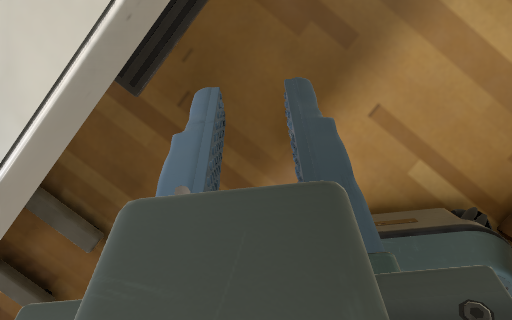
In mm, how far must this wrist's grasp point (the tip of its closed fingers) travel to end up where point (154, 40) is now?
626

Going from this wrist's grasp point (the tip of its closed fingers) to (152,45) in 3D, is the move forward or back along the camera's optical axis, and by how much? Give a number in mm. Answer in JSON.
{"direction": "forward", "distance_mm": 562}

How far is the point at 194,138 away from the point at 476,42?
36.19 inches

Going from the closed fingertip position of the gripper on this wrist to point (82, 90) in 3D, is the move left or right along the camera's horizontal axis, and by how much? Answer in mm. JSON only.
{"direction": "left", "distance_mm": 71}

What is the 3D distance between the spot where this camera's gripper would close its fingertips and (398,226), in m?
0.689

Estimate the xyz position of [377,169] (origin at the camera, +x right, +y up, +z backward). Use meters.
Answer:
(0.288, -0.023, -0.901)

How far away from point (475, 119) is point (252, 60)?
530mm

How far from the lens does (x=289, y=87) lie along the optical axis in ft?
0.502

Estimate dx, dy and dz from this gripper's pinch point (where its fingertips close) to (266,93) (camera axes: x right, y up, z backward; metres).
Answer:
(0.025, 0.128, -0.713)

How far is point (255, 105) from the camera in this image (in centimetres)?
88.5

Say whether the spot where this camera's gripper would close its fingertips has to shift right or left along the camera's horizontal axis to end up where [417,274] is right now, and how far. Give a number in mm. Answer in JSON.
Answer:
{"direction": "right", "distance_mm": 27}

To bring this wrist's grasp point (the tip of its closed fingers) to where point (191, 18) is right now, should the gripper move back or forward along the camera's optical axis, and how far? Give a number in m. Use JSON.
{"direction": "forward", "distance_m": 0.552}

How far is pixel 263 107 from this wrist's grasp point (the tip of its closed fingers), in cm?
72.5

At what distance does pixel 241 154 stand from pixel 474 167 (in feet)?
1.801

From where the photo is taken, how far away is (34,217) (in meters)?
0.949

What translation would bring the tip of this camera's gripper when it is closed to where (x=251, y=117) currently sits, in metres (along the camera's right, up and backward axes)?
(-0.010, 0.073, -0.723)

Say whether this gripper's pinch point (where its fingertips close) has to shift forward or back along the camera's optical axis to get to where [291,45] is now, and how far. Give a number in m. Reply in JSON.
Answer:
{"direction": "forward", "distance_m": 0.693}

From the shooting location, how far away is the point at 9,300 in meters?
0.989

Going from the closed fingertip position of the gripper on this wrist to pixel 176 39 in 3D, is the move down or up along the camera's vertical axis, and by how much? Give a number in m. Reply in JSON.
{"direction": "up", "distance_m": 0.204}

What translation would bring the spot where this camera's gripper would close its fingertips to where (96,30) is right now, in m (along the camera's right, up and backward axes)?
(-0.058, 0.022, 0.026)
